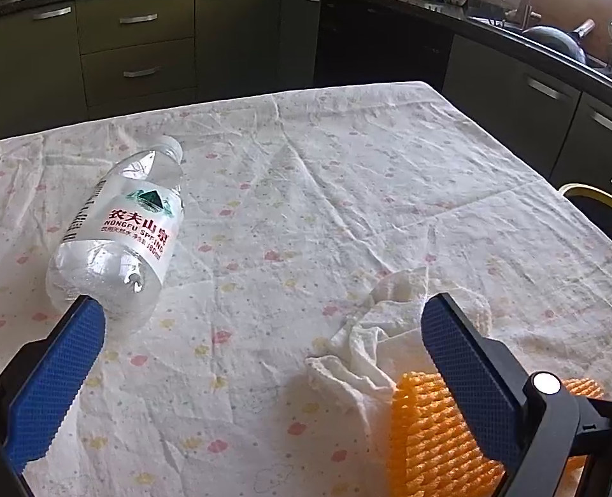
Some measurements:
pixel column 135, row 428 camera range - 17 centimetres
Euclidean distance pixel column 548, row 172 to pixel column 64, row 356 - 106 centimetres
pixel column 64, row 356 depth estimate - 8 centimetres
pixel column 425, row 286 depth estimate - 26 centimetres
